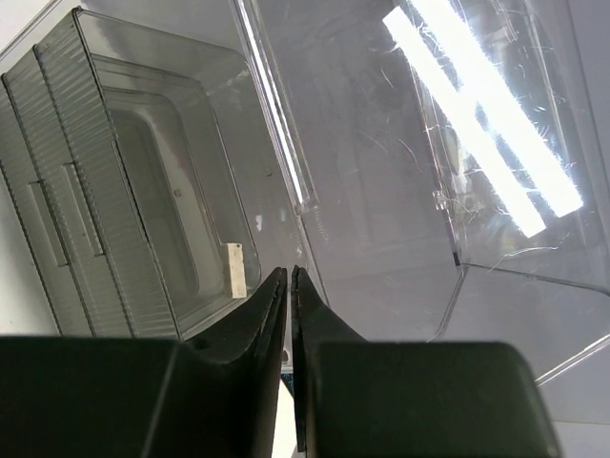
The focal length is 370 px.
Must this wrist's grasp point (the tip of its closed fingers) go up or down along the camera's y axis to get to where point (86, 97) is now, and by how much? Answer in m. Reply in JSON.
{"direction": "up", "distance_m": 0.107}

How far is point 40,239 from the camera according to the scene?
0.309 m

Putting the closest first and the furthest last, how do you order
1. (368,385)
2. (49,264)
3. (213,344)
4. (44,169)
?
(368,385) → (213,344) → (44,169) → (49,264)

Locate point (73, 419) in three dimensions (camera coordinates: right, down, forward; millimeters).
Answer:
(-19, 15, 30)

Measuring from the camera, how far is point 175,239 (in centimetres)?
45.4

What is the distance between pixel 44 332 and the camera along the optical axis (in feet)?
1.052

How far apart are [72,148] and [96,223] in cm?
5.5

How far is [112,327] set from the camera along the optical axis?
28.9 cm

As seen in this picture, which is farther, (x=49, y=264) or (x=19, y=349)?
(x=49, y=264)

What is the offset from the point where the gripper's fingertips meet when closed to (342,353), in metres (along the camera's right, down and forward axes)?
(0.010, -0.006, -0.116)

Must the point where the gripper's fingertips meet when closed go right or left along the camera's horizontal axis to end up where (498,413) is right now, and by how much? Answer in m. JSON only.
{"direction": "right", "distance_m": 0.022}

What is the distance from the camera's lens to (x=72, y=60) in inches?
9.57

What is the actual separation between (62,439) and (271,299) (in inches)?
3.08

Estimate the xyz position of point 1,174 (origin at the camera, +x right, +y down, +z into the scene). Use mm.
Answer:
(-260, -52, 315)

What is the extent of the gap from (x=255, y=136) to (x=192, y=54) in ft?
0.315

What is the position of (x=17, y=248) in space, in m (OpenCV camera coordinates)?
(-0.246, 0.012, 0.316)

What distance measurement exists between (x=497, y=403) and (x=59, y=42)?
31.3 centimetres

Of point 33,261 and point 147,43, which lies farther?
point 33,261

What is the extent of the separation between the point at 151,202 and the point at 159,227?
0.030 meters

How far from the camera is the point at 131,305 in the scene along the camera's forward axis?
272 mm

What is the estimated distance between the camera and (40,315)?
0.320 metres

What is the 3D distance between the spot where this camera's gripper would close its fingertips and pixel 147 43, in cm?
25.5

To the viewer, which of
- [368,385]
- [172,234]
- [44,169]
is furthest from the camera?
[172,234]

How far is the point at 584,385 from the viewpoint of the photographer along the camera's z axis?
0.478 m

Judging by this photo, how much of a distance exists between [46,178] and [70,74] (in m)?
0.086

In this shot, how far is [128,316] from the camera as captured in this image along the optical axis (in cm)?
27.6

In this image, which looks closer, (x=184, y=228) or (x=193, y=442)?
(x=193, y=442)
